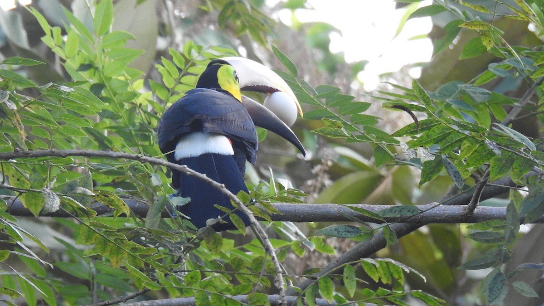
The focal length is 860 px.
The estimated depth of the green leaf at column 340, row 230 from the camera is 1.61 meters.
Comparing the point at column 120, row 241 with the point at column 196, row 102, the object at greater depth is the point at column 196, row 102.
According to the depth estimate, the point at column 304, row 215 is 1.72 meters from the camera.
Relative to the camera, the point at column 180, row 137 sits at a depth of 1.97 meters.
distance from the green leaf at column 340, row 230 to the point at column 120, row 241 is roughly 0.40 meters
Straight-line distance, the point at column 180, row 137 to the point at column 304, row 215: 0.40 meters.
